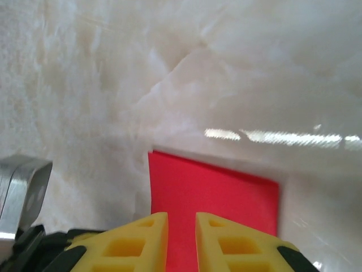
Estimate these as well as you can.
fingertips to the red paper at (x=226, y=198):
4.3 cm
